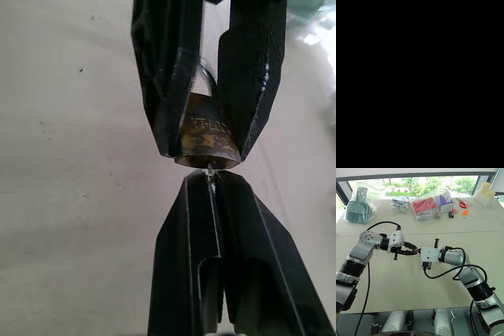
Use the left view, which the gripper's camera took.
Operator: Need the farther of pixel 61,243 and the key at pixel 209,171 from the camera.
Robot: I think pixel 61,243.
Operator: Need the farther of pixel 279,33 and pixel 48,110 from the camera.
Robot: I think pixel 48,110.
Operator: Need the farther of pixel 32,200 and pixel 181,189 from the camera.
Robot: I think pixel 32,200.
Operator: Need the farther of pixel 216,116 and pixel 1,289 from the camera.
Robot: I think pixel 1,289.
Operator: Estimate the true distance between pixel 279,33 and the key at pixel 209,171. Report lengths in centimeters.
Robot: It comes to 4.7 centimetres.
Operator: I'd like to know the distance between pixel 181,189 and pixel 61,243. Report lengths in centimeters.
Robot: I get 8.1 centimetres.
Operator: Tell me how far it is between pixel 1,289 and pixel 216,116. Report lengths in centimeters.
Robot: Estimated: 10.9 centimetres.
